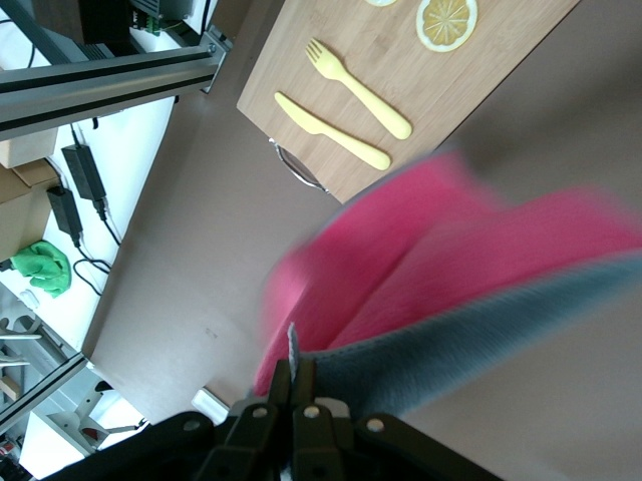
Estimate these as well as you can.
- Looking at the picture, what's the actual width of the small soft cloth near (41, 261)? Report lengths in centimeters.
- roughly 14.5 cm
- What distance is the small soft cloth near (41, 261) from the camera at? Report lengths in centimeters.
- 99.1 cm, roughly.
